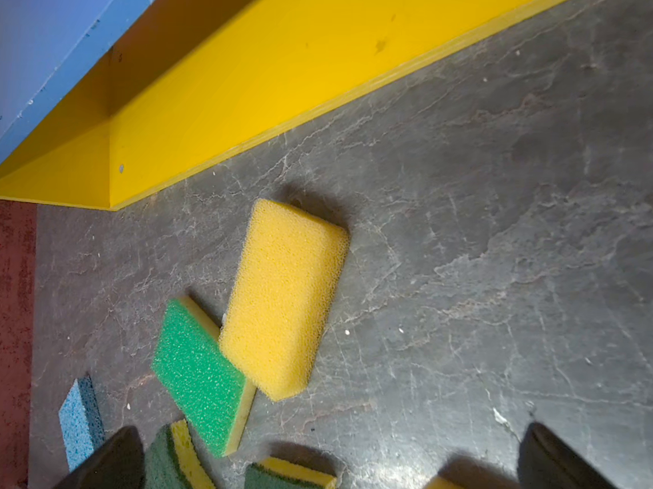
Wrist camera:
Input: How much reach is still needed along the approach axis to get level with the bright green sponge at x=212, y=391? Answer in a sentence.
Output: The remaining forward travel before the fingers are even with the bright green sponge at x=212, y=391 is 0.151m.
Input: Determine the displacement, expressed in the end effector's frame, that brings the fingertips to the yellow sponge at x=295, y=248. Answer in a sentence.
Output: The hand-frame displacement from the fingertips to the yellow sponge at x=295, y=248 is 0.020m to the left, 0.029m down and 0.152m forward.
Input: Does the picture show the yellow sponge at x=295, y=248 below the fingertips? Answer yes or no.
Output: No.
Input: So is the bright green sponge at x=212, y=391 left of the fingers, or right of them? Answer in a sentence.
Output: Horizontally, the bright green sponge at x=212, y=391 is offset from the gripper to the left.
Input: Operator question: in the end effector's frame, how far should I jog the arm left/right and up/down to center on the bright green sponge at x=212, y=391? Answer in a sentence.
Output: To line the gripper up with the bright green sponge at x=212, y=391 in its own frame, it should move 0.089m to the left and 0.146m down.
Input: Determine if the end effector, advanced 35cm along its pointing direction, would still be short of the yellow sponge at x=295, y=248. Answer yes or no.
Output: No.
